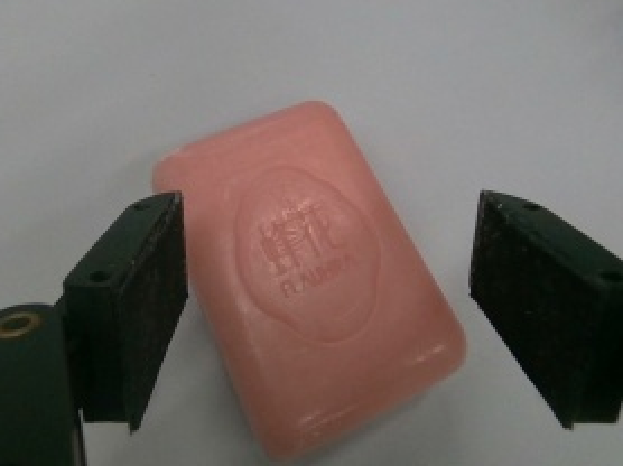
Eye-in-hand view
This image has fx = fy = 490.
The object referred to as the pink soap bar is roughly 7.5 cm long.
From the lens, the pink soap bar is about 10.7 cm away.
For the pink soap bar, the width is 5.0 cm.
